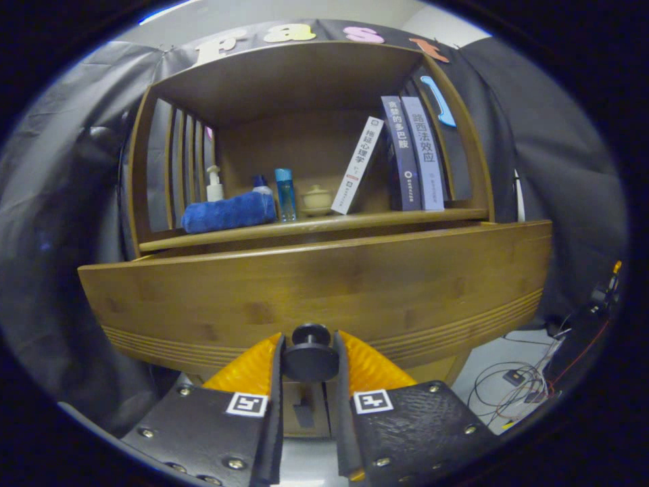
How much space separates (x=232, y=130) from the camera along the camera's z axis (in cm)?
57.4

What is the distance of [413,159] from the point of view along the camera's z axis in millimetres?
370

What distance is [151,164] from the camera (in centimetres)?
53.7

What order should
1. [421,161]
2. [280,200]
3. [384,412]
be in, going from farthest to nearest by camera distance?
[280,200], [421,161], [384,412]

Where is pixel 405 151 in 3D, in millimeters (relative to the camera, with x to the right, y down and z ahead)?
(156, -203, 371)

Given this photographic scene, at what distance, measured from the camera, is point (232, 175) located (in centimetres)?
60.1

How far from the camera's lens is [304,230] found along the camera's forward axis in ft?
0.880

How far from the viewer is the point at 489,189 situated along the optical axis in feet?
0.876

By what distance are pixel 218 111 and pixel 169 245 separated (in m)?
0.472

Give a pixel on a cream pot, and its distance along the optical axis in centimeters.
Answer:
(318, 199), 52.3 centimeters

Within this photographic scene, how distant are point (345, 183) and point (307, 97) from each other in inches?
13.01

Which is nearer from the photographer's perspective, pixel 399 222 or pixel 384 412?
pixel 384 412

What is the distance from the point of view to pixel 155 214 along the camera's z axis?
1.868 ft

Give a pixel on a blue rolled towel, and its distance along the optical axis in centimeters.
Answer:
[228, 212], 36.9 centimeters

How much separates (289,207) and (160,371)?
80.0cm

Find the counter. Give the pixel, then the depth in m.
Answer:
(251, 235), 0.269 m

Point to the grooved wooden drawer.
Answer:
(319, 291)

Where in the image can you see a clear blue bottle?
(284, 193)

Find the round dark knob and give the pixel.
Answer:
(311, 354)

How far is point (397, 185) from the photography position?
427 millimetres

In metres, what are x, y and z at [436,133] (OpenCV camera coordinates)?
(0.233, -0.260, 0.360)

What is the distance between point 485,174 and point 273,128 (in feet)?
1.929

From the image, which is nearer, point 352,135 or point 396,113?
point 396,113
